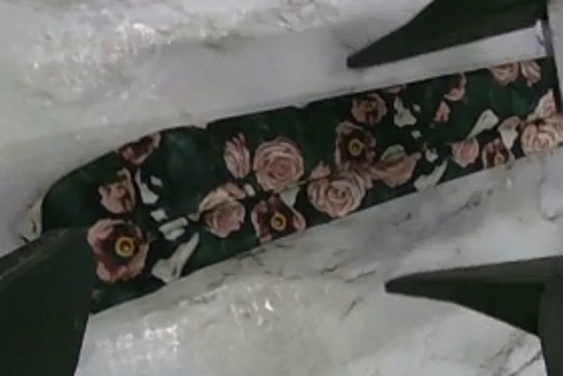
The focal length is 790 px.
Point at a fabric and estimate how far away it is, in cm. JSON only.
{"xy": [185, 200], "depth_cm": 28.5}
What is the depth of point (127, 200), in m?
0.27
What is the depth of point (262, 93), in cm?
32.2
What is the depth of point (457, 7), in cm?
27.3
